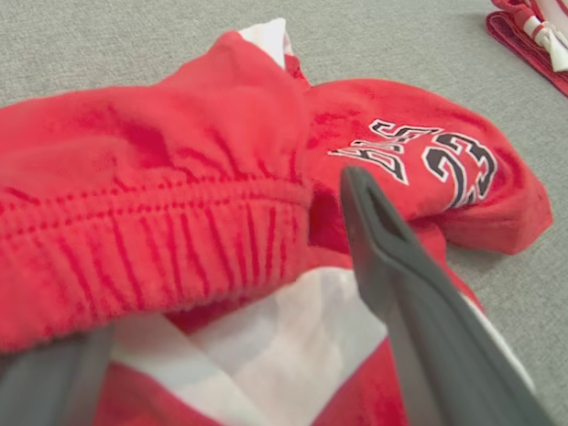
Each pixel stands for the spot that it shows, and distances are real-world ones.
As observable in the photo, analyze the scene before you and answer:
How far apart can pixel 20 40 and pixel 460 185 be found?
195mm

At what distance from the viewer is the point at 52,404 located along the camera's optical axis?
62mm

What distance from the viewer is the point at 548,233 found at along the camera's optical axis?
22.3 centimetres

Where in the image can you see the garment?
[17,208]

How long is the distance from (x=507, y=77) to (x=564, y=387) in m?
0.204

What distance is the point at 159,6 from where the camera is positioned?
0.236 meters

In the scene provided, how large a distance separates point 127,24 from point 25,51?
5.5 cm

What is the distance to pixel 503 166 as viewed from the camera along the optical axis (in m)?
0.168

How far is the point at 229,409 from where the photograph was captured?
0.089 meters

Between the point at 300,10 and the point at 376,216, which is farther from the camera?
the point at 300,10

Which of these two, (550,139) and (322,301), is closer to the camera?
(322,301)

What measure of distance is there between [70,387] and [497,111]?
0.904 ft

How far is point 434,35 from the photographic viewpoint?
0.313 m

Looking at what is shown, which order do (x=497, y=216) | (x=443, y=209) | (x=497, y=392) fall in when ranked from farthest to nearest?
(x=497, y=216), (x=443, y=209), (x=497, y=392)

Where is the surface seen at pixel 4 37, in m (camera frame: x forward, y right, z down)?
(0.186, -0.130, -0.081)

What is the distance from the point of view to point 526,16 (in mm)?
315

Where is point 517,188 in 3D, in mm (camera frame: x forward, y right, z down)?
(172, 85, -10)

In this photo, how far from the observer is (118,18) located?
21.8cm
